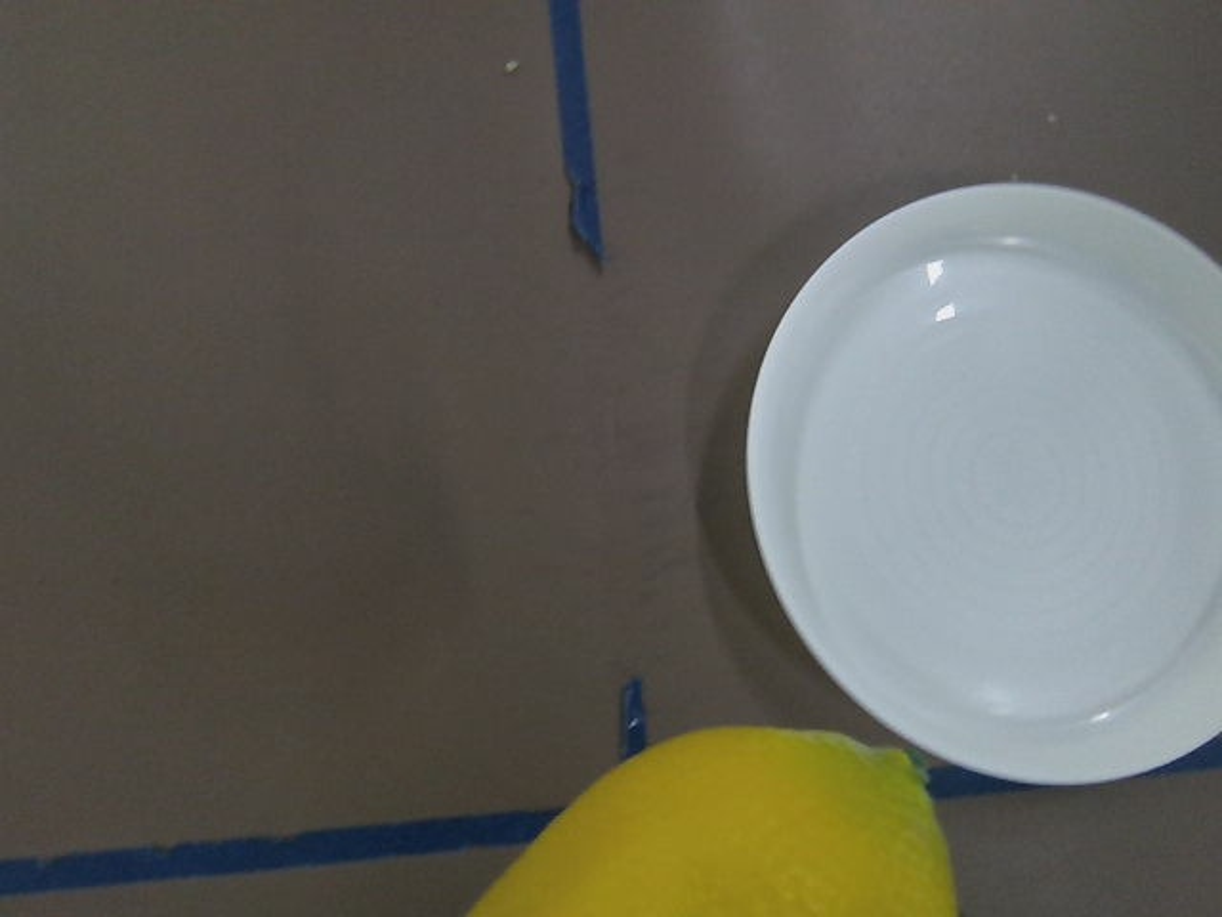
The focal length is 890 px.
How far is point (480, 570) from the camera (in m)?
0.269
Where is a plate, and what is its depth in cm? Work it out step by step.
Position in the image: (986, 425)
Endpoints: (984, 186), (984, 772)
Apparent size = 772 - 186 = 586 px
Actual size ≈ 17.9 cm
Depth = focal length * actual size / apparent size = 890 * 17.9 / 586 = 27.2 cm
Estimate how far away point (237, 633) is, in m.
0.262
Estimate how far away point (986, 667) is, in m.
0.273
